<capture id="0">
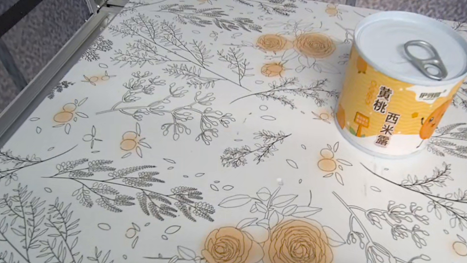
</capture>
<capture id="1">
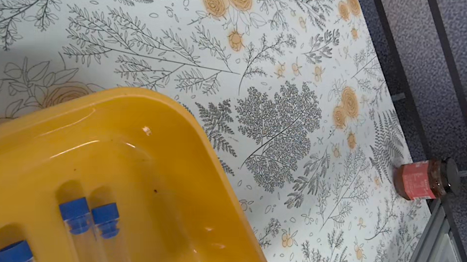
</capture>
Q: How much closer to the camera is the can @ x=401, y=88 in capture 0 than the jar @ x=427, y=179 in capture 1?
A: 30.7 cm
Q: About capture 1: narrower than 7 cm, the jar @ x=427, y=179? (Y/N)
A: Y
